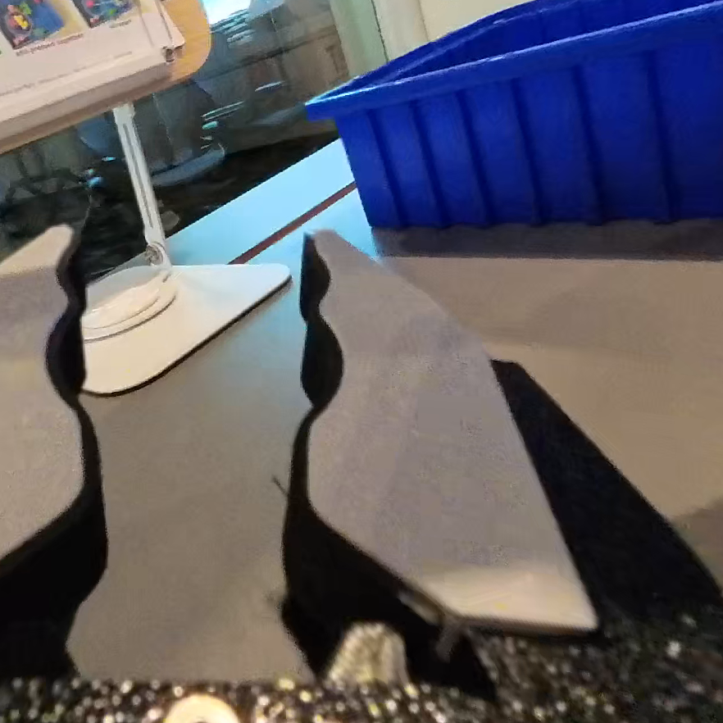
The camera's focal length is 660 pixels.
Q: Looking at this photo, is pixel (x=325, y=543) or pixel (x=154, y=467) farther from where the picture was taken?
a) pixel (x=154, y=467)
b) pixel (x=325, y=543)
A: a
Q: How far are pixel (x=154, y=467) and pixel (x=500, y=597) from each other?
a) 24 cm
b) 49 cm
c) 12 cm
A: a
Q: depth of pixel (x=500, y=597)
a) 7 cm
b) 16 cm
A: a
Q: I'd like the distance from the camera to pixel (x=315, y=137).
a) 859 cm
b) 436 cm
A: b
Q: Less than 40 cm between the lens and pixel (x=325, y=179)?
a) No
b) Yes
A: a
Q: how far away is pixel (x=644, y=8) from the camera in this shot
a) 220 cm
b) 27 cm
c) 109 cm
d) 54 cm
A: d
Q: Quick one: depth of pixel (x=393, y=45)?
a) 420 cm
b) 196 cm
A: a
